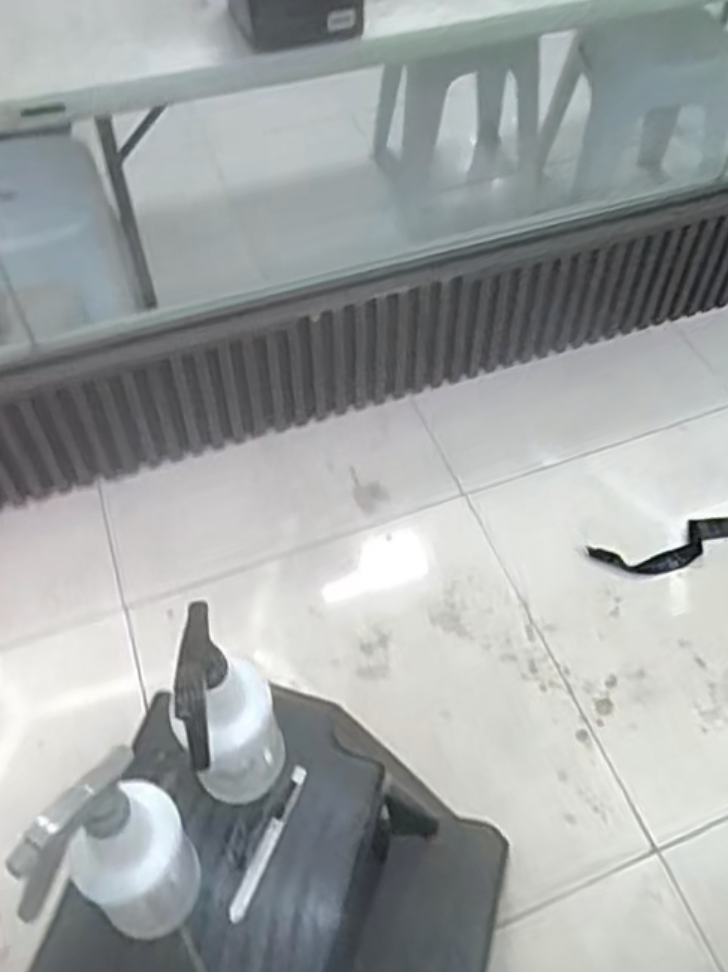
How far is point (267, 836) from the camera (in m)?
0.783
